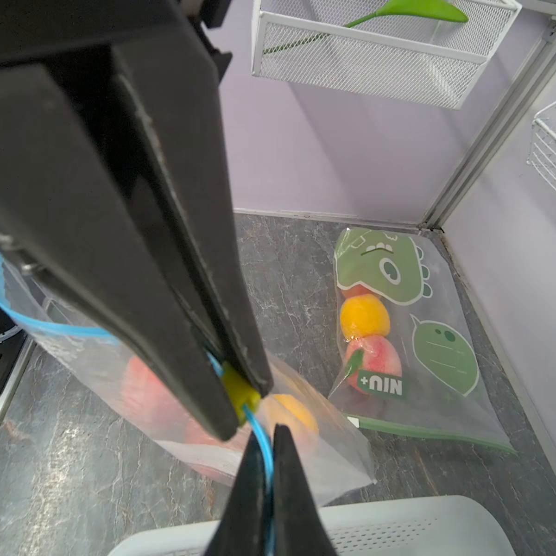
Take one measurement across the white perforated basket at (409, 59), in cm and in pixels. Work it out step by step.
Real size ≈ 26.6 cm
Opposite edges: (253, 54), (493, 54)
Size in the image = 493 - 253 = 240 px
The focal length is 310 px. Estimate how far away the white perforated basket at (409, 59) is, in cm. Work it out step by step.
Depth = focal length × real size / size in the image = 310 × 26.6 / 240 = 34.4 cm
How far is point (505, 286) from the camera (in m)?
0.55
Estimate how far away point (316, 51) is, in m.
0.34
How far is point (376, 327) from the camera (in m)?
0.44
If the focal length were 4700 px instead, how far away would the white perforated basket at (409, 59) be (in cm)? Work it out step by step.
Depth = focal length × real size / size in the image = 4700 × 26.6 / 240 = 520.9 cm
